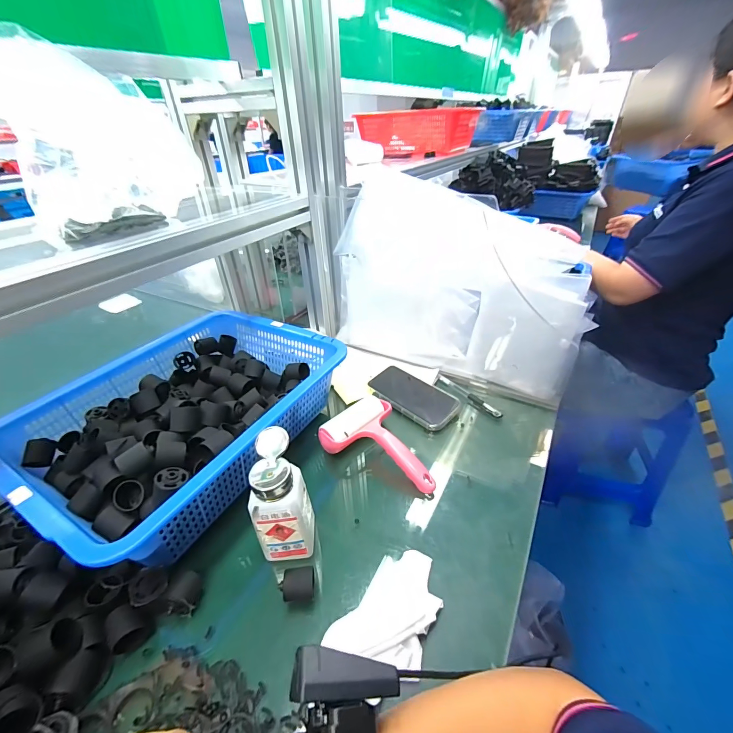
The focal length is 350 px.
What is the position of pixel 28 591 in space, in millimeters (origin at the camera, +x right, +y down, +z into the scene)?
(-311, 207, 319)

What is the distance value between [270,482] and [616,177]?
180.0cm

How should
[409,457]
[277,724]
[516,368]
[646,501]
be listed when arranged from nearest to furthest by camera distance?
[277,724] < [409,457] < [516,368] < [646,501]

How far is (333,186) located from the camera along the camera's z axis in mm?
641

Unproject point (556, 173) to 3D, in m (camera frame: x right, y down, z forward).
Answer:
(0.831, -0.843, 1.518)

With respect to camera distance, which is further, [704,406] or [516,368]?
[704,406]

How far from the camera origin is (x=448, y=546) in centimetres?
40.9

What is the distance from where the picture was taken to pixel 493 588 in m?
0.367

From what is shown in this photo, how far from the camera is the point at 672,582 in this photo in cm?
102.0

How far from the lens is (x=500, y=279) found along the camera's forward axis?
0.523 metres

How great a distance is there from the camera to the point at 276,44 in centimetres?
48.0

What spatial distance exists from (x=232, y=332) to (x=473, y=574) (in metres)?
0.540

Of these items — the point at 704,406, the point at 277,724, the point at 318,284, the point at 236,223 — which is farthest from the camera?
the point at 704,406

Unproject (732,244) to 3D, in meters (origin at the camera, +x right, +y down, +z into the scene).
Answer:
(0.752, -0.251, 0.714)

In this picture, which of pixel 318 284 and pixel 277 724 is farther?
pixel 318 284

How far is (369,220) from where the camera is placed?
62.3 centimetres

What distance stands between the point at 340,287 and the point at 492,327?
33.1 cm

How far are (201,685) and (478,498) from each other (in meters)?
0.342

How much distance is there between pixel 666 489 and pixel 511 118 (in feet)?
4.941

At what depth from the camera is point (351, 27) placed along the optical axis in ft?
2.520

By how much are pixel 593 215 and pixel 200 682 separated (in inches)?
84.97

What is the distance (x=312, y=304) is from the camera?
71.7cm

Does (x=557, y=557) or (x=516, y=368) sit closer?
(x=516, y=368)
